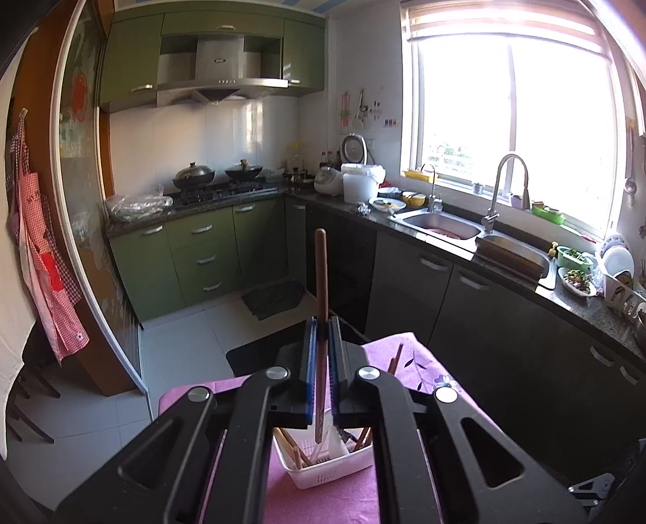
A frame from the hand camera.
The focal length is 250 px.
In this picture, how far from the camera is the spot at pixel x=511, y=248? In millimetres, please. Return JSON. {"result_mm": 720}
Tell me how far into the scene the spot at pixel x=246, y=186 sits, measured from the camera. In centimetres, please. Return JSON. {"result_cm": 175.4}
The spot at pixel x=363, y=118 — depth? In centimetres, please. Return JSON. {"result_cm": 160.3}
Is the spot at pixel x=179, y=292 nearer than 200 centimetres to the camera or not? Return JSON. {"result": true}
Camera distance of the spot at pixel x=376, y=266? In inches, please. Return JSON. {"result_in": 46.5}
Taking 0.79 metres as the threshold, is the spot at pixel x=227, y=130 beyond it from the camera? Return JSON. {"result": true}
